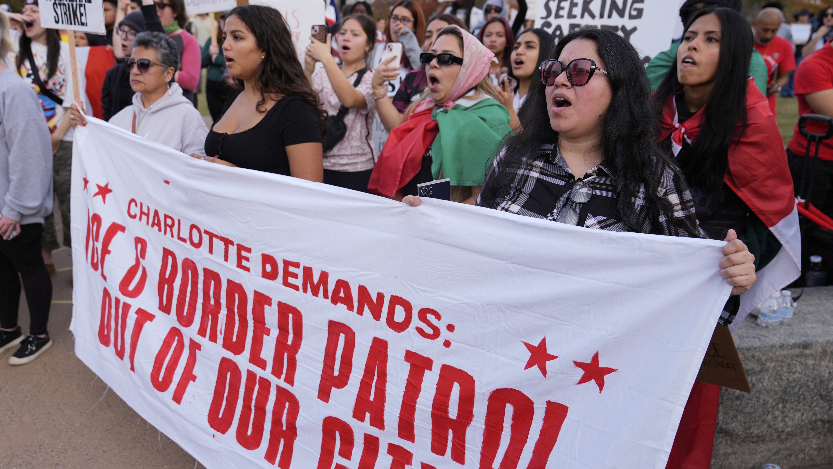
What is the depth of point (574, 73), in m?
1.459
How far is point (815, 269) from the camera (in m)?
2.626
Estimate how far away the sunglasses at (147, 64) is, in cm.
249.2
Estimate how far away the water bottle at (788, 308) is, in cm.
245.3
